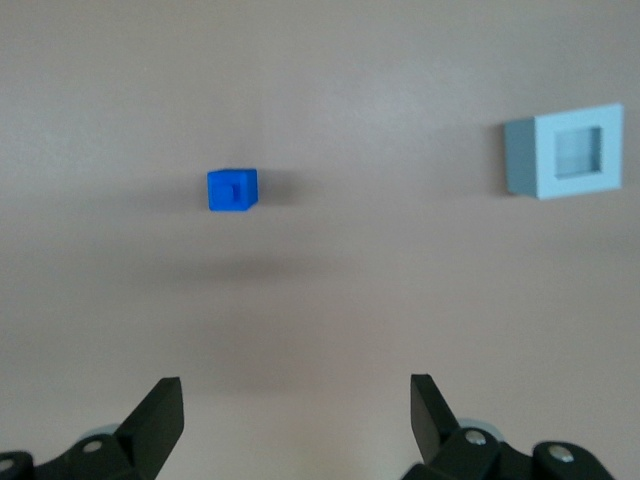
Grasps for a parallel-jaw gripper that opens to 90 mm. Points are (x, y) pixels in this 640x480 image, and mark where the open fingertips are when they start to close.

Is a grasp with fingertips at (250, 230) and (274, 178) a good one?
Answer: No

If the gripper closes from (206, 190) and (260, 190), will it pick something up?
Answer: Yes

